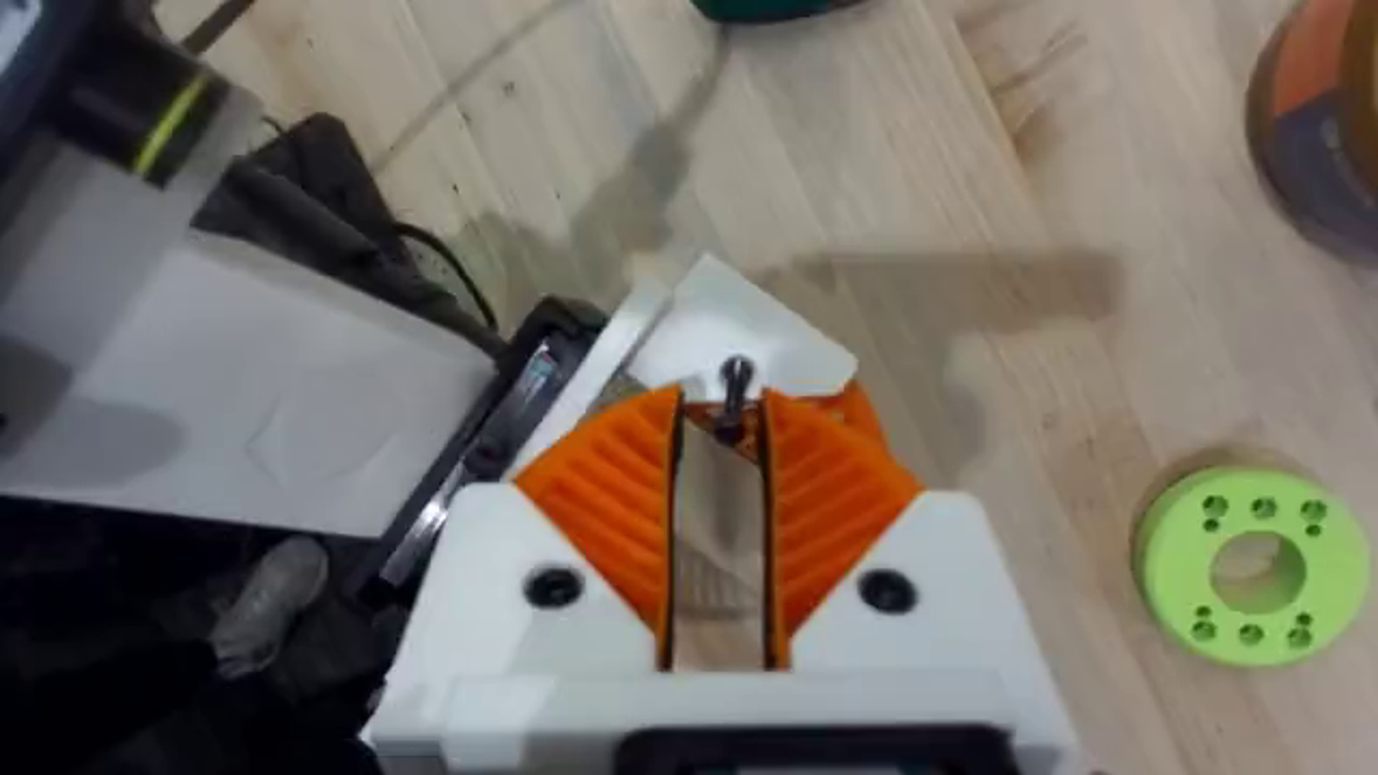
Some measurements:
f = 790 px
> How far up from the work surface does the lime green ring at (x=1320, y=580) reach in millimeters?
Roughly 20 millimetres
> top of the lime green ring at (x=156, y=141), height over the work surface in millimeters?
Roughly 282 millimetres
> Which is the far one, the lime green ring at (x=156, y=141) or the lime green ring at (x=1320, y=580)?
The lime green ring at (x=1320, y=580)
